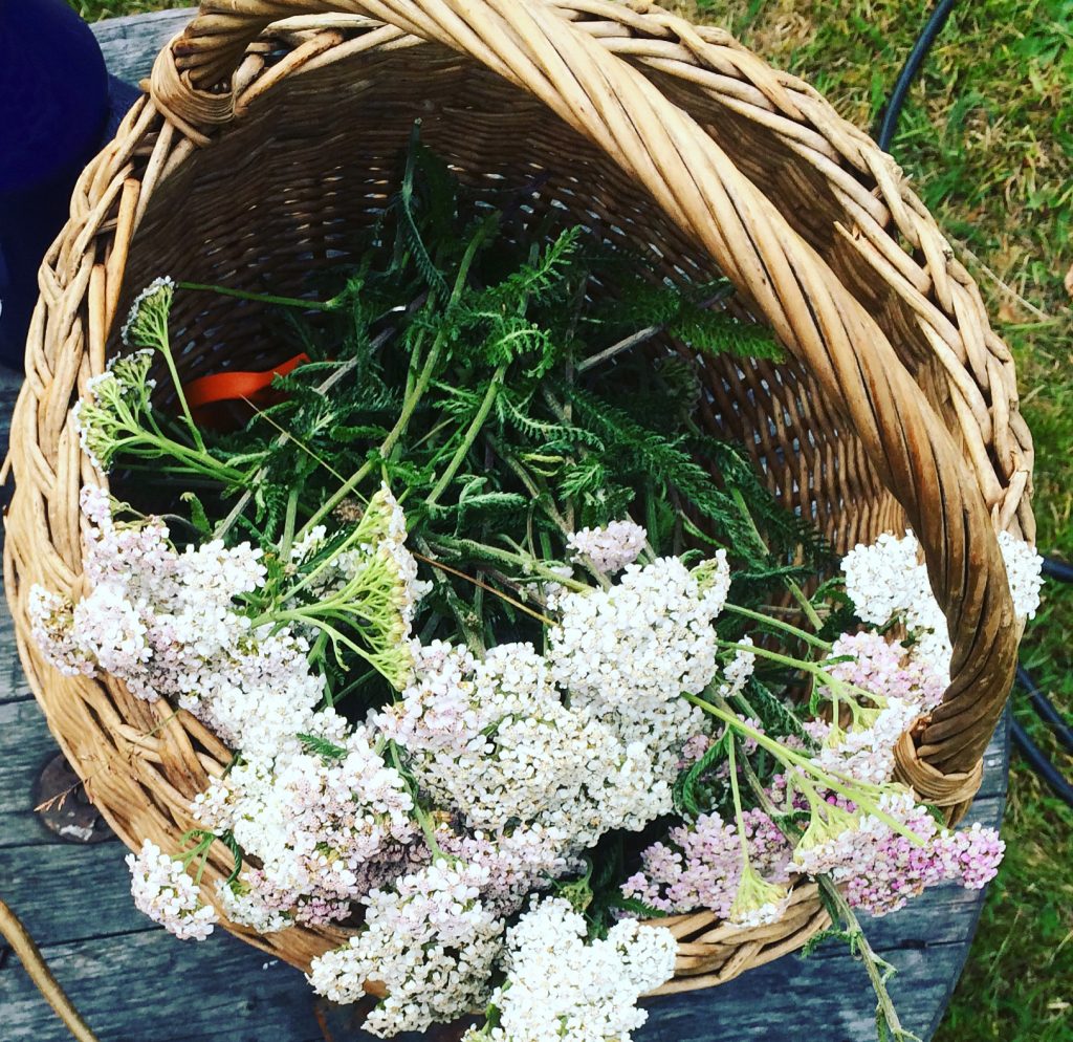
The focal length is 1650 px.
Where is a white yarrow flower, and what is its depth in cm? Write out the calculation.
Pixel: (169, 894)
Opposite edges: (133, 854), (204, 939)
Size in pixels = √((204 - 133)² + (939 - 854)²) = 111 px
Actual size ≈ 3.7 cm
Depth = focal length × actual size / size in pixels = 1650 × 3.7 / 111 = 55.0 cm
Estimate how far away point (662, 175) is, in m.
0.525
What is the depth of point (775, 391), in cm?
72.6
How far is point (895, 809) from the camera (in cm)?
54.1
